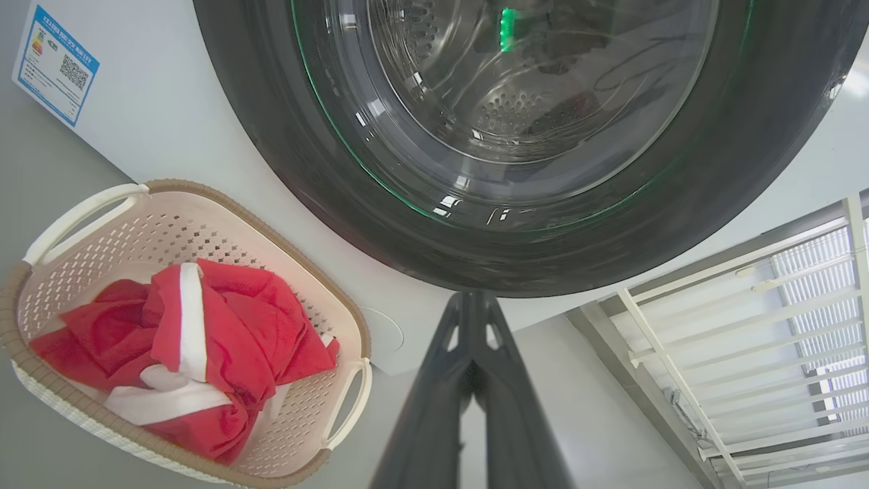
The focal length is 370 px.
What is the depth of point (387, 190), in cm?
40.2
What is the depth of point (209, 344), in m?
0.33
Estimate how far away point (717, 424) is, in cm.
181.3
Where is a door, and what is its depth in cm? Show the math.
Pixel: (745, 173)
Edge pixels: (249, 136), (809, 136)
Apparent size = 809 - 249 = 560 px
True size ≈ 49.1 cm
Distance = focal length * true size / apparent size = 370 * 49.1 / 560 = 32.4 cm
